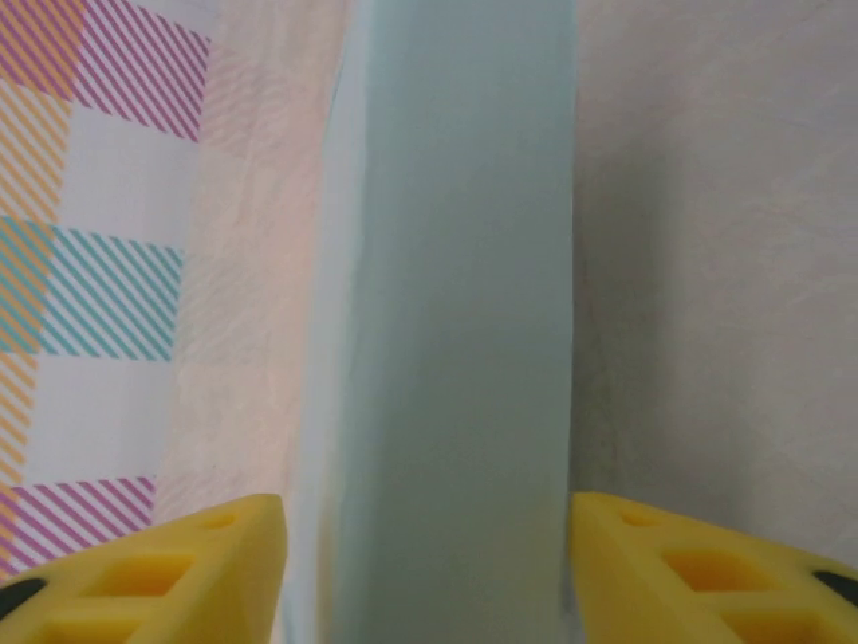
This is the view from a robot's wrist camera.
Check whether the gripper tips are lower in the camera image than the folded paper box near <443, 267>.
yes
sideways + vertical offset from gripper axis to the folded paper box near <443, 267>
0.1 in to the right and 1.7 in up
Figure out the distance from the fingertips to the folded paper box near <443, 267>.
1.8 in
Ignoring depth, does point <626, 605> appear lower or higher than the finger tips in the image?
lower
